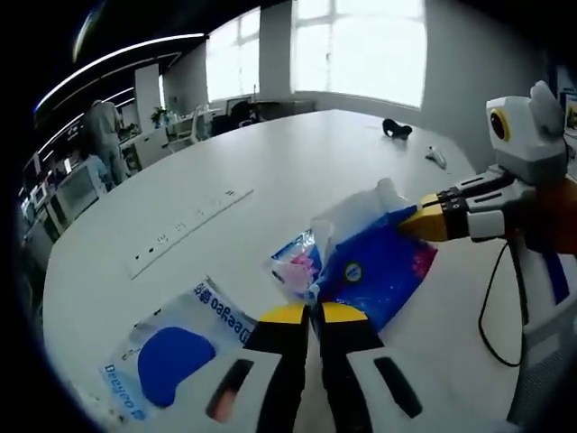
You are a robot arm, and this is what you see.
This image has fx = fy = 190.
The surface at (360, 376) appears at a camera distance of 4.6 cm.
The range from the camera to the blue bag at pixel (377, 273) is 14.5 cm.
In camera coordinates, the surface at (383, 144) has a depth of 67.1 cm.
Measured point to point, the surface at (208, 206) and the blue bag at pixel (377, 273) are 32.4 cm apart.
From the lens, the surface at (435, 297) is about 19.1 cm away.
